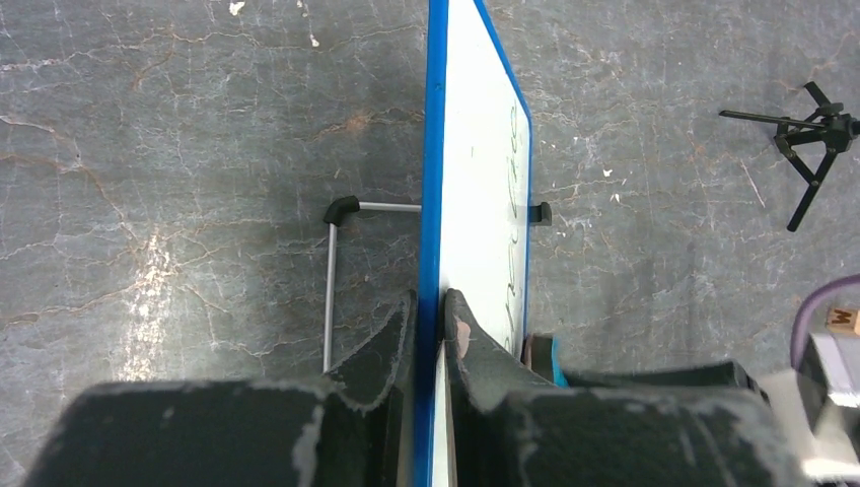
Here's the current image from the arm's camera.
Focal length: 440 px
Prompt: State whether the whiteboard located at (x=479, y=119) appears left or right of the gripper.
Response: right

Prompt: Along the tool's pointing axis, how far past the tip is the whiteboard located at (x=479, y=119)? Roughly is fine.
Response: 8 centimeters

